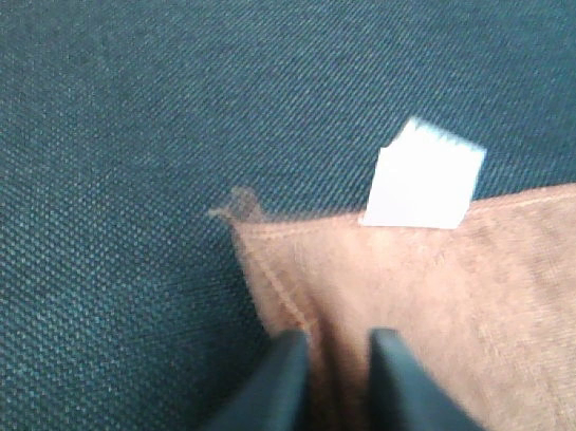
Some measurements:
Q: how much distance between gripper fingers and the tag @ (423, 174)
A: I'd put it at 8.1 centimeters.
Q: In which direction and by how much should the end effector translate sideways to align with the towel @ (508, 306)?
A: 5.1 centimeters right, approximately.
